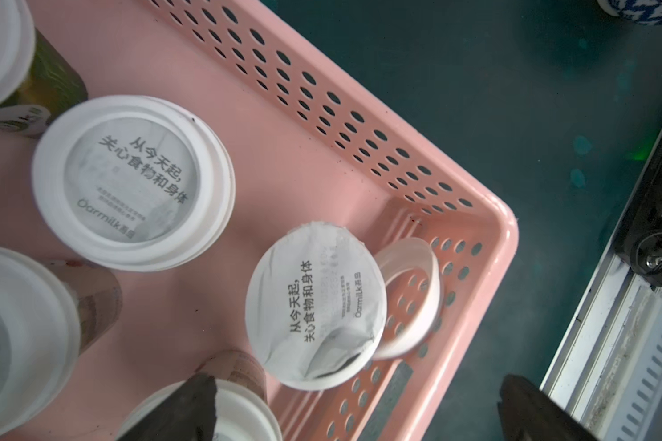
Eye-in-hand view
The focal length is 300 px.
Ignoring sideways offset, the lid near x=133, y=168 is ahead of the fingertips along the tool axis by 58 mm.
To point right at the lid near x=133, y=168, I need to shift 94 mm to the left and 51 mm up.
From the end effector fingertips to the yogurt cup near x=12, y=335 it is 128 mm.
